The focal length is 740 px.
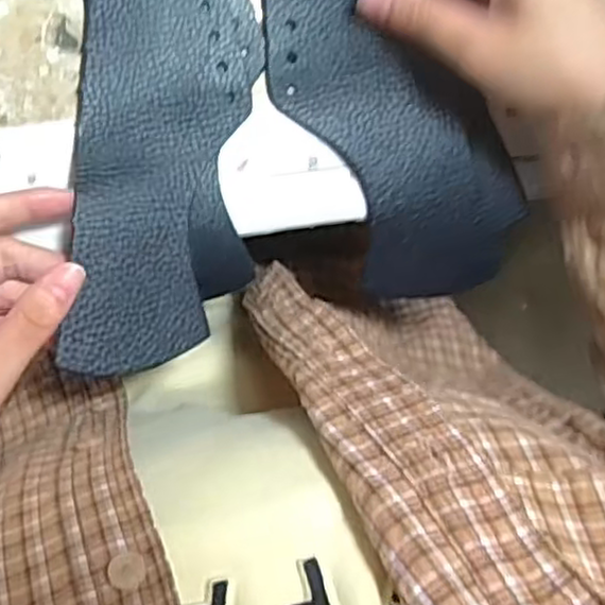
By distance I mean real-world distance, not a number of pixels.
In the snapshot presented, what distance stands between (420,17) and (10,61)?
0.175 meters

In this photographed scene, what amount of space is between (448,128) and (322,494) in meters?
0.176

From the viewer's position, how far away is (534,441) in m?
0.252

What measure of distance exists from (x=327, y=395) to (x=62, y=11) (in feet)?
0.642

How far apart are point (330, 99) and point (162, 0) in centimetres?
8.7

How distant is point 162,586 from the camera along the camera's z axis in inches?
8.10

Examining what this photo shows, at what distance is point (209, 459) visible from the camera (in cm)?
26.3

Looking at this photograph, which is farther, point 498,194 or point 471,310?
point 471,310

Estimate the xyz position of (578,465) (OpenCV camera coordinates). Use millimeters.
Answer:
(78, 44, 243)

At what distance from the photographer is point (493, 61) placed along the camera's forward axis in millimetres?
289

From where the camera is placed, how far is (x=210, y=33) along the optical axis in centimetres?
31.2

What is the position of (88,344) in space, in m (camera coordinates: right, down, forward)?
(-0.087, 0.016, 0.298)

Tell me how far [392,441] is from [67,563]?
0.328 ft

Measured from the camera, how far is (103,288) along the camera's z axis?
0.300 metres

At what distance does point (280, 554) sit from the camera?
22.9 centimetres

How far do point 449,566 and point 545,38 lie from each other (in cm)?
18.7

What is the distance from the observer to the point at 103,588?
208mm

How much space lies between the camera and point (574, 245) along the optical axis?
1.158ft

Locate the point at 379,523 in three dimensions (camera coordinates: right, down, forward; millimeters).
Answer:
(18, 57, 217)
